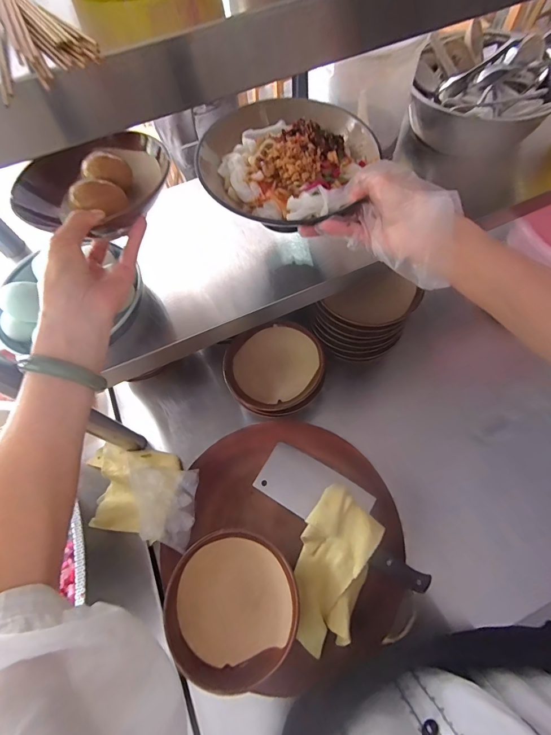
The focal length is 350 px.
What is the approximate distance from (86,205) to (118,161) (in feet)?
0.223

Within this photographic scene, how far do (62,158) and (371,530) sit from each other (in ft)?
2.019

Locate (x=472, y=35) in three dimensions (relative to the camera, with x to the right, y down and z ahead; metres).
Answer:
(0.319, -0.538, 0.561)

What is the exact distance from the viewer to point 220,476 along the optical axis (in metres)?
0.614

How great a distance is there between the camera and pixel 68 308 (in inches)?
11.05

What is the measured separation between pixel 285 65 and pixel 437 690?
0.720 meters

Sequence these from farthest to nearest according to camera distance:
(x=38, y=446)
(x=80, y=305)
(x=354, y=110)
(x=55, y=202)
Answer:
(x=354, y=110), (x=55, y=202), (x=80, y=305), (x=38, y=446)

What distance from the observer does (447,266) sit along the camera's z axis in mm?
320

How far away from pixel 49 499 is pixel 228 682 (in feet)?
1.250

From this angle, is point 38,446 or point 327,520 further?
point 327,520

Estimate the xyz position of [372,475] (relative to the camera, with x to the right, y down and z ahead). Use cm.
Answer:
(16.8, 18.6, 59.8)

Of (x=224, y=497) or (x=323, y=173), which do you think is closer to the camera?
(x=323, y=173)

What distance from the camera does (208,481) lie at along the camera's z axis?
61.0 centimetres

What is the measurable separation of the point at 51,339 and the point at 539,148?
0.778 metres

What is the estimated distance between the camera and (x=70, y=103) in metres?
0.482

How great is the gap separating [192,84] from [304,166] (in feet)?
1.104

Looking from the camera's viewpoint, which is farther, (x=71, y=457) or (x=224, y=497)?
(x=224, y=497)

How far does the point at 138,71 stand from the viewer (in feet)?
1.662

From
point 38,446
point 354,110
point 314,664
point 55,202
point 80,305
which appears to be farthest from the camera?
point 354,110

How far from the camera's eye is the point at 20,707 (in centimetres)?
17.7

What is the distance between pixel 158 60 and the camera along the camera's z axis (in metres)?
0.511

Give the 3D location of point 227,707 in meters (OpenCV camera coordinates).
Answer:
(-0.075, 0.525, 0.535)

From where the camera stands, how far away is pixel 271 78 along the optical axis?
53.4 cm
